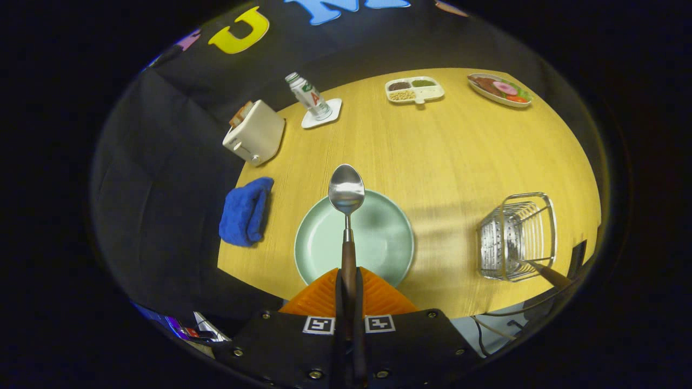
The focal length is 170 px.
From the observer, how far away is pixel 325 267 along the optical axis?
267 mm

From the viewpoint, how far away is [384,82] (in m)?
0.450

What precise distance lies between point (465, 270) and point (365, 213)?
0.190 m

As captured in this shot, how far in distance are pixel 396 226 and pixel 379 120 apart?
0.289 meters

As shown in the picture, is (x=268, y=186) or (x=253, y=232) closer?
(x=253, y=232)

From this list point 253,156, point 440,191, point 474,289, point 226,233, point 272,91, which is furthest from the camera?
point 272,91

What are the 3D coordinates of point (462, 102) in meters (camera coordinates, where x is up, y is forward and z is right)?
(0.266, 0.296, 0.274)

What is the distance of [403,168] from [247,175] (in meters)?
0.483

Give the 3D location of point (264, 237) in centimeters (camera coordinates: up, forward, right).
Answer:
(-10.7, 35.8, -20.1)

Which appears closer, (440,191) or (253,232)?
(440,191)

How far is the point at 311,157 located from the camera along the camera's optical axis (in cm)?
40.6

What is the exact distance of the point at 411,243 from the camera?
0.220 metres

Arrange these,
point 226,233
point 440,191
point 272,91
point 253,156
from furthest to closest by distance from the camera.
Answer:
1. point 272,91
2. point 253,156
3. point 226,233
4. point 440,191

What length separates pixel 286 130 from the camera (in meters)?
0.522

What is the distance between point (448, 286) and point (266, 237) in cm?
37.4

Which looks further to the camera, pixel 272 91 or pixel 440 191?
pixel 272 91

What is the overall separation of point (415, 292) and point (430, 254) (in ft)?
0.218

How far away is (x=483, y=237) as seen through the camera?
0.176 metres

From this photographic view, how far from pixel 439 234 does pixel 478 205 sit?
82mm

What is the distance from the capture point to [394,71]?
1.471ft

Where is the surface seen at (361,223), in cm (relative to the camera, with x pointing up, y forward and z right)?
(-4.9, 27.9, 1.8)

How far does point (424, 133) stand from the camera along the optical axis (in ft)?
1.016

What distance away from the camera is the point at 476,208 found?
21.3cm
